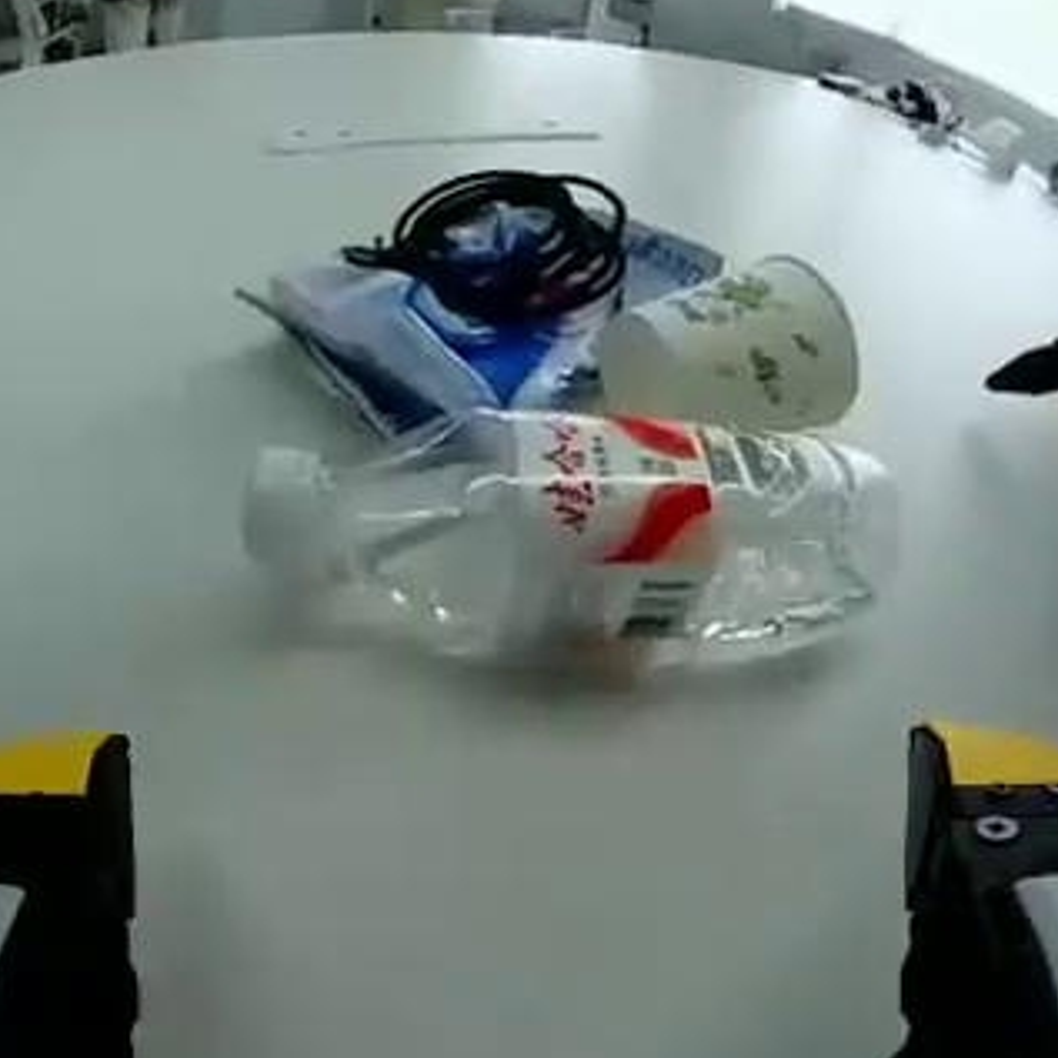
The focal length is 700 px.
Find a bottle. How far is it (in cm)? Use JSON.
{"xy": [545, 535], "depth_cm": 15.7}
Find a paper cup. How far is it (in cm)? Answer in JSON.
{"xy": [752, 352], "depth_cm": 23.1}
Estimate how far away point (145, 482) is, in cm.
20.9
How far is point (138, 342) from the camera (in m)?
0.27
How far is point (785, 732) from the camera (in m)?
0.17
